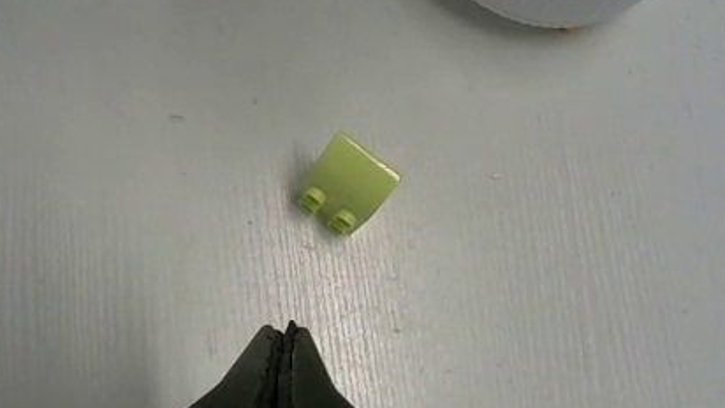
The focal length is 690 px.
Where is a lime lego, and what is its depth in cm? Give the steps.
Pixel: (349, 180)
Endpoints: (314, 163), (375, 212)
Size in the image = √((375 - 314)² + (212 - 163)²) = 78 px
Actual size ≈ 3.2 cm
Distance = focal length × actual size / size in the image = 690 × 3.2 / 78 = 28.3 cm
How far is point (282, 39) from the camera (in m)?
0.326
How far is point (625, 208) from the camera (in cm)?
34.3
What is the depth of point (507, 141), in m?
0.337
